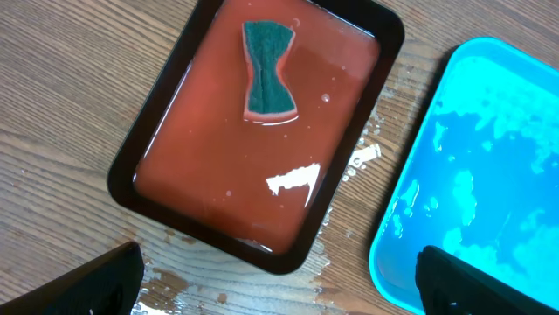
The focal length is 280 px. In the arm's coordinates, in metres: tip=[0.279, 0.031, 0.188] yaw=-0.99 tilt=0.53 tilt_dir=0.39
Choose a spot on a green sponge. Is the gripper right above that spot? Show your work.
Green sponge: at (266, 73)
Going straight down, the gripper lands at: (257, 204)
Error right in the picture: about 0.006 m
Error up in the picture: about 0.124 m
Picture right, in the arm's axes = (cos(yaw), sin(yaw)) = (cos(-0.99), sin(-0.99)) = (0.549, -0.836)
Picture up, in the arm's axes = (-sin(yaw), cos(yaw)) = (0.836, 0.549)
Move = error right * picture right + error up * picture up = 0.006 * (0.549, -0.836) + 0.124 * (0.836, 0.549) = (0.107, 0.063) m
Target = tip + move = (0.279, 0.031) + (0.107, 0.063) = (0.386, 0.094) m
Distance to move = sqrt(0.107^2 + 0.063^2) = 0.124 m
Lined up (within 0.02 m)? 0.124 >= 0.02, so no
